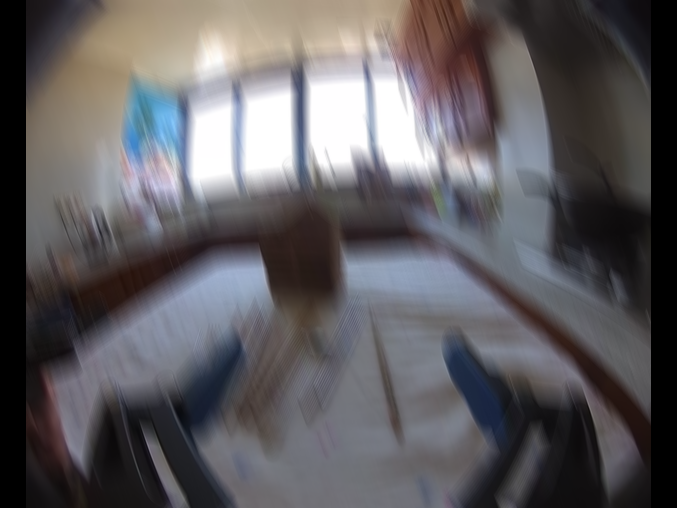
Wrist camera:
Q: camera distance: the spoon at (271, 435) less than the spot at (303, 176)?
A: Yes
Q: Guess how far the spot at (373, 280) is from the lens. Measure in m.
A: Roughly 0.53 metres.
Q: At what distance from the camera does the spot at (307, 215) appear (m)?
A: 0.47 metres, roughly.
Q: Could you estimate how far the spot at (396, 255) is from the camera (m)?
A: About 0.70 metres.
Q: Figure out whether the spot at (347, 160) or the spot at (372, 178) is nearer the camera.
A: The spot at (372, 178), it seems.
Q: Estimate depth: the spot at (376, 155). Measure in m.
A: Roughly 2.04 metres.
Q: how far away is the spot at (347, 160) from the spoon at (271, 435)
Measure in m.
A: About 2.21 metres apart.
